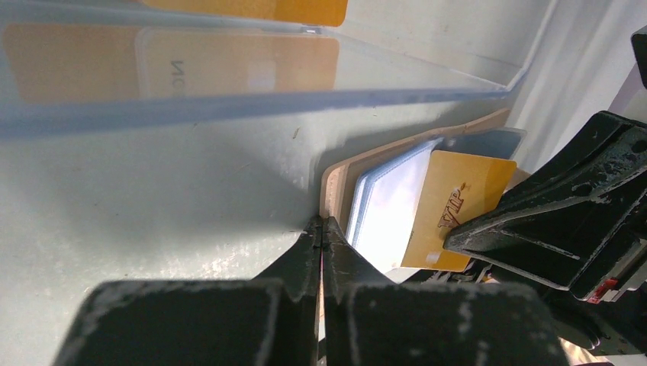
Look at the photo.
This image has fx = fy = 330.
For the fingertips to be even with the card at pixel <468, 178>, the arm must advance 4.3 centimeters.
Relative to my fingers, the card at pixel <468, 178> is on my right.
